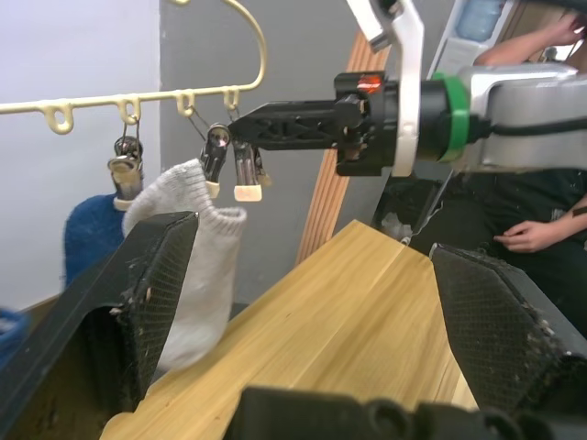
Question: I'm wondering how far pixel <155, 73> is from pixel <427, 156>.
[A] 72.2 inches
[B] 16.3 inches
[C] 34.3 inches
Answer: [C] 34.3 inches

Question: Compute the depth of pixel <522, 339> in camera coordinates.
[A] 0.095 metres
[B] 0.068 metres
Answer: [B] 0.068 metres

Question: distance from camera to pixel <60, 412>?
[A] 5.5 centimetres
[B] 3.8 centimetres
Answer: [A] 5.5 centimetres

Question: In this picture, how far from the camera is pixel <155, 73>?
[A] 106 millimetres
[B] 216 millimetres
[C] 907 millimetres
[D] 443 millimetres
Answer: [C] 907 millimetres

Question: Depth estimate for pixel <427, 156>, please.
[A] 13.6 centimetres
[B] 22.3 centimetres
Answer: [B] 22.3 centimetres

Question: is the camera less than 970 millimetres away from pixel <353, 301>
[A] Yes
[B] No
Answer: [A] Yes

